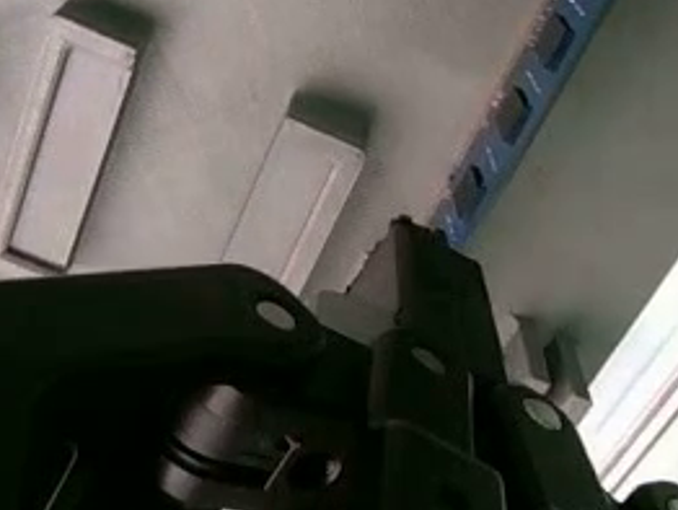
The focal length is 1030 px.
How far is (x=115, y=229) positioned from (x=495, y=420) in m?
0.13

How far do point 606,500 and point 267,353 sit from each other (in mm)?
42

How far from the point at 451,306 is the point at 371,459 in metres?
0.05

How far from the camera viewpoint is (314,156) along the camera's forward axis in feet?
0.67

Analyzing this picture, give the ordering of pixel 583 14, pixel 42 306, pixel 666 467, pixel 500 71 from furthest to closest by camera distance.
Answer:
pixel 666 467 > pixel 500 71 > pixel 583 14 > pixel 42 306

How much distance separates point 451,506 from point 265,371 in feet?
0.09

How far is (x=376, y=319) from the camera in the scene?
13.2 centimetres

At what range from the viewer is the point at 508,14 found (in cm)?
20.1

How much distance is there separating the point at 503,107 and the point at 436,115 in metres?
0.01

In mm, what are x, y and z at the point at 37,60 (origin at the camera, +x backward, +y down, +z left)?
(-197, -36, 57)

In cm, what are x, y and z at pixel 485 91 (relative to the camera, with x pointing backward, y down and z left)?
(-20.8, -3.2, -2.9)

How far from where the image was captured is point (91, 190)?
0.696 feet

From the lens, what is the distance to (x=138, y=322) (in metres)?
0.10

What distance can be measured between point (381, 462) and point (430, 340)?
37mm

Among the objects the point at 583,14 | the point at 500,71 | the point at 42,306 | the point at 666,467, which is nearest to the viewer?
the point at 42,306

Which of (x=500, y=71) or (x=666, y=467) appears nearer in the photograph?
(x=500, y=71)

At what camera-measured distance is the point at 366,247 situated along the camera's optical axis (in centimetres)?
22.4

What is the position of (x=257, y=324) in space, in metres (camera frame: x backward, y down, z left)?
(-0.110, 0.008, 0.009)

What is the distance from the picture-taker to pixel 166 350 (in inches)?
3.93

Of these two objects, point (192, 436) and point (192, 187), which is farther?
point (192, 187)

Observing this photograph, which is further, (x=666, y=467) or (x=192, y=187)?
(x=666, y=467)

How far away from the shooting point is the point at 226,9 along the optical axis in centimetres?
20.3

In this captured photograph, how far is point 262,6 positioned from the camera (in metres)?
0.20
